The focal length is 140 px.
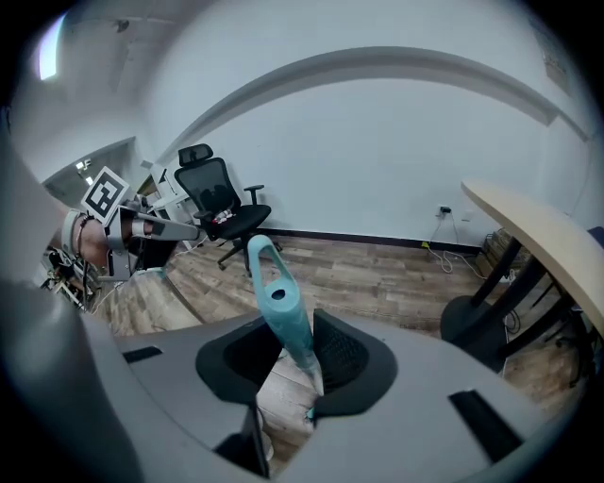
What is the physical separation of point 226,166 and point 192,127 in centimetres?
71.2

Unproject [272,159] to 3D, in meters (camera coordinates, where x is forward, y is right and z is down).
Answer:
(1.185, -0.253, -0.733)

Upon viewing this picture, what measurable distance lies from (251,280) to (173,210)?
2.363 meters

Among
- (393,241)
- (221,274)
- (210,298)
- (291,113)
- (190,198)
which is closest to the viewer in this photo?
(291,113)

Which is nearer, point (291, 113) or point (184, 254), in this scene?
point (291, 113)

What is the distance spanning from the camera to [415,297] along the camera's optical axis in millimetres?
764

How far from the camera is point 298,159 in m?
1.101

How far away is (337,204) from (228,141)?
1.271 m

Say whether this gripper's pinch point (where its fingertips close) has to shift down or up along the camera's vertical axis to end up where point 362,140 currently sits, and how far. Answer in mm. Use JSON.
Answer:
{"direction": "up", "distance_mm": 759}

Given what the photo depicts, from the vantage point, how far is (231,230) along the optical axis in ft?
3.379

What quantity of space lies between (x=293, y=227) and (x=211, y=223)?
838mm

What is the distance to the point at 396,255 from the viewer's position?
110.4 cm

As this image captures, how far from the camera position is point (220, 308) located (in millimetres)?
973

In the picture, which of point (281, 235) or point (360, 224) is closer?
point (360, 224)

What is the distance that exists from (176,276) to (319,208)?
1.817 metres

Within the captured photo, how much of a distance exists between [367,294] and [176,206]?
10.590 feet

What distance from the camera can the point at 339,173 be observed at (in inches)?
41.22

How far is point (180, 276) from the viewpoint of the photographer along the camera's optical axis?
4.448ft

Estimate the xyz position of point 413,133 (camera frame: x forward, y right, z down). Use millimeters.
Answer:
(662, 754, -711)

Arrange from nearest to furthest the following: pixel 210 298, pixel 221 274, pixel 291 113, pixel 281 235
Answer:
pixel 291 113, pixel 210 298, pixel 221 274, pixel 281 235

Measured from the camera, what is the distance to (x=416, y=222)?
1.000m

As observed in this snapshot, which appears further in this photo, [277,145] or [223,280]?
[223,280]

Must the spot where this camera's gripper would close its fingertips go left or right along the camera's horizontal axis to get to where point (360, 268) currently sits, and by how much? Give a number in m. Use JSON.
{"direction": "right", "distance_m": 0.485}

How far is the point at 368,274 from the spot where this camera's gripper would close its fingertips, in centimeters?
106.5

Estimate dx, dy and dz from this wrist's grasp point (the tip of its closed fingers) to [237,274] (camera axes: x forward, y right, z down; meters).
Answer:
(1.162, -0.587, 0.265)

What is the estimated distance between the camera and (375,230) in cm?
121.2

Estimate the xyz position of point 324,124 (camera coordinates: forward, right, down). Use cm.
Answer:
(86.2, 17.5, -84.7)
